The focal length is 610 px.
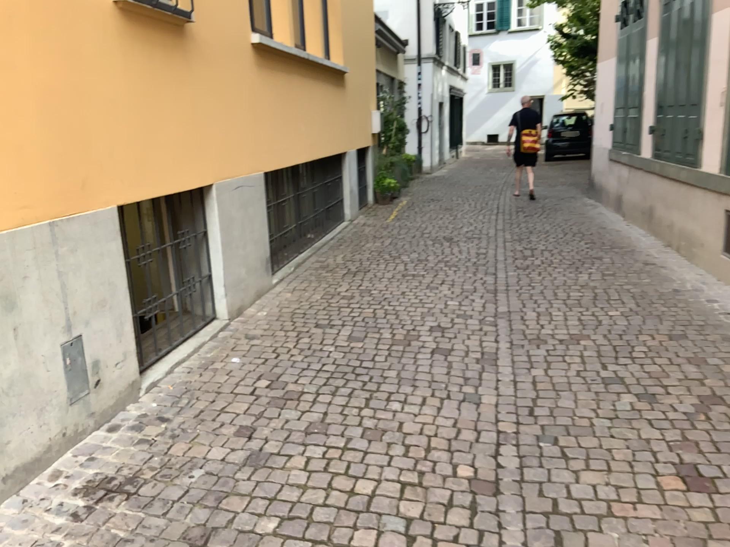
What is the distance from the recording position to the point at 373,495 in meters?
2.44

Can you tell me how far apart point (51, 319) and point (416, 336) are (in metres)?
2.33

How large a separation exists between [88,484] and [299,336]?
1.87 meters

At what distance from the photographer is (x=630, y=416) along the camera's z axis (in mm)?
2998

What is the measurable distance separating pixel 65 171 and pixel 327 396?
1701 millimetres

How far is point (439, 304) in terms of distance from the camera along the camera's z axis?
4.87 meters

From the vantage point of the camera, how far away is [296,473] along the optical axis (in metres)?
2.61

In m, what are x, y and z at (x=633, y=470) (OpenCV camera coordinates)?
(1.15, 0.82, 2.56)

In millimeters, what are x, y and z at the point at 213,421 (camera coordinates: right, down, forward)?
(-723, 738, 3049)

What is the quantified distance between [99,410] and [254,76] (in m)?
2.98

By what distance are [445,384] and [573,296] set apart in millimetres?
1968

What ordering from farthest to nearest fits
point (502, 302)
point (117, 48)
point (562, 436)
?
point (502, 302) → point (117, 48) → point (562, 436)

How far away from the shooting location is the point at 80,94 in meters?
2.81

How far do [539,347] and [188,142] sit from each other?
259 centimetres

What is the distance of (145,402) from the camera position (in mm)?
3244

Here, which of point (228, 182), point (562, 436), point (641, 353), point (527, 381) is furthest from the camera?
point (228, 182)

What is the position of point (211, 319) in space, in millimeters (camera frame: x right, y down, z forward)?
(-1075, 330, 4449)

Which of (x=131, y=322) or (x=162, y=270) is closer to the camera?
(x=131, y=322)

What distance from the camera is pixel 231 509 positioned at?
236 cm

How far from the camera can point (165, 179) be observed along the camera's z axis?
3.60 meters

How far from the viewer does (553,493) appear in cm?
245

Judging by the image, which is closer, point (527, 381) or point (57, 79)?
point (57, 79)

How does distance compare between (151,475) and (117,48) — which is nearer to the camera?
(151,475)
